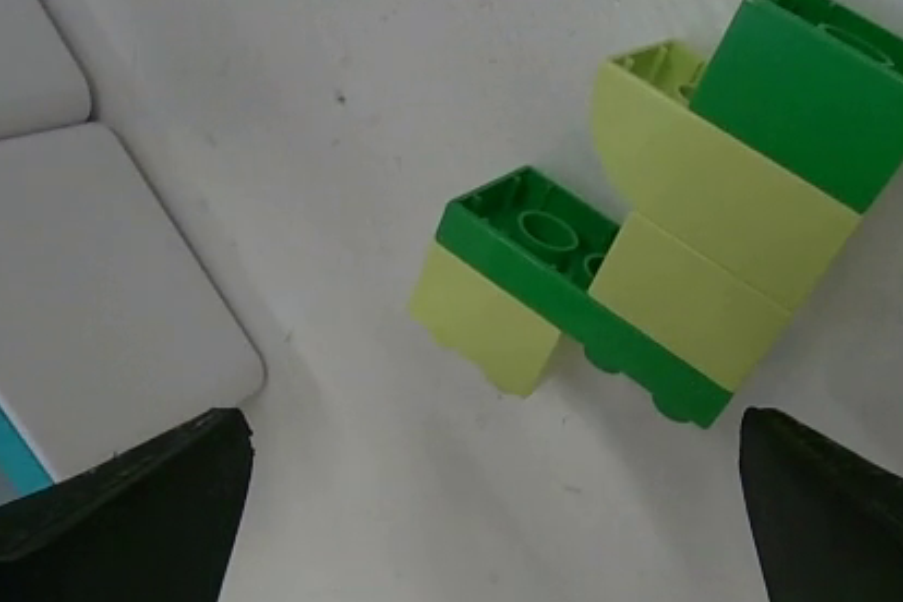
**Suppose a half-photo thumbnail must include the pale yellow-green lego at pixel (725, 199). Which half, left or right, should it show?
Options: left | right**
right

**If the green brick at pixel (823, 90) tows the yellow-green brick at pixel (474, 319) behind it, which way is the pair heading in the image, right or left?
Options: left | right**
right

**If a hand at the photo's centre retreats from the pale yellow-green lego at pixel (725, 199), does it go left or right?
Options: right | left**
left

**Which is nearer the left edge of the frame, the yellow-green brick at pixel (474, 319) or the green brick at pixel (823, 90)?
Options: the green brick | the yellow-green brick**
the yellow-green brick

